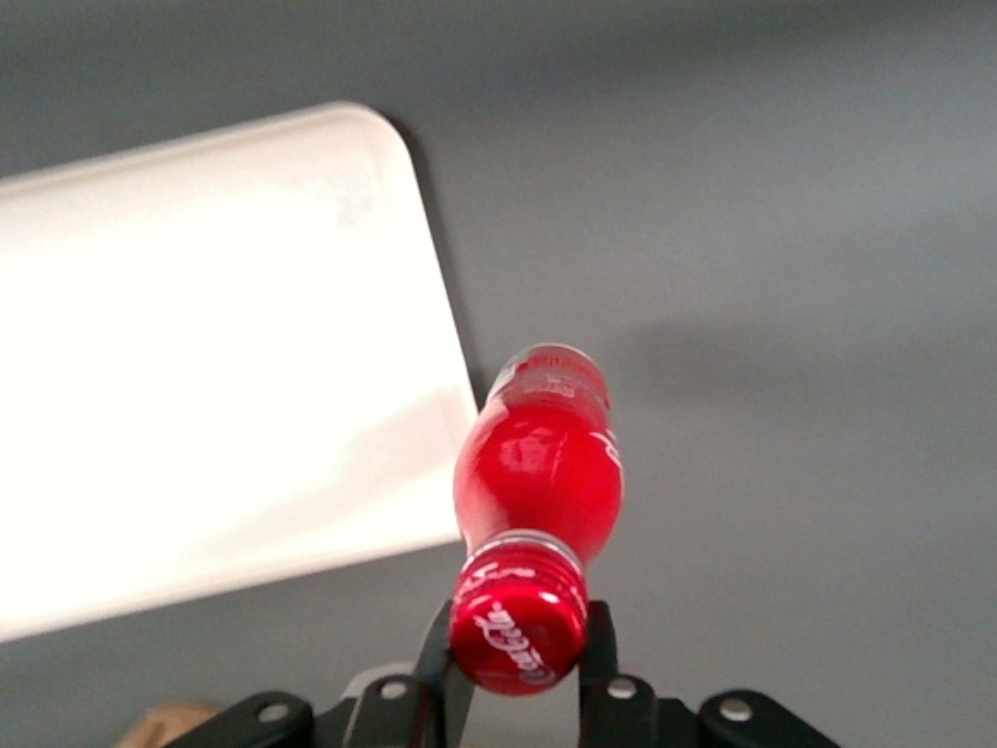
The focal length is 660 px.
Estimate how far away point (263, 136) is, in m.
0.363
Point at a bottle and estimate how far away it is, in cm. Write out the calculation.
Position in the image: (539, 464)
Opposite edges: (457, 516), (615, 521)
Size in the image = √((615 − 457)² + (521 − 516)²) = 158 px
Real size ≈ 4.5 cm
Distance = focal length × real size ÷ size in the image = 660 × 4.5 ÷ 158 = 18.8 cm
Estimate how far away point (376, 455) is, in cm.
41.9
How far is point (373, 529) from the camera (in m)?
0.433
